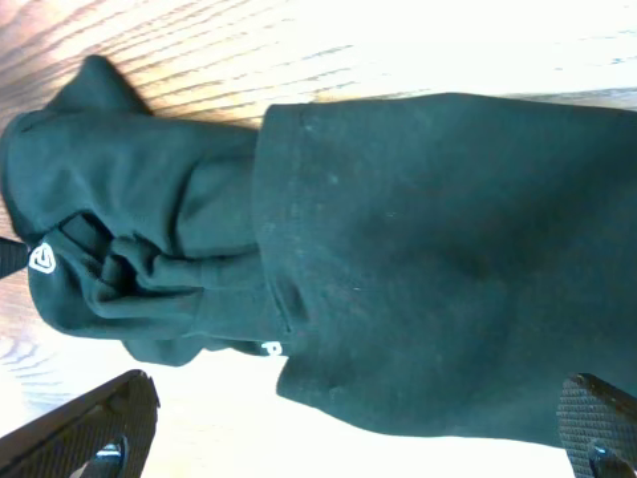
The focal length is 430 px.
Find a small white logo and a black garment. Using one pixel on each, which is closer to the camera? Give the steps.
Small white logo: at (40, 263), depth ≈ 25.3 cm
Black garment: at (495, 238), depth ≈ 17.7 cm
Depths: 17.7 < 25.3
Closer to the camera: black garment
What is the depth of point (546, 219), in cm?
17.2
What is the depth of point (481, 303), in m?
0.180
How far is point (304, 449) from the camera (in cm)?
30.5
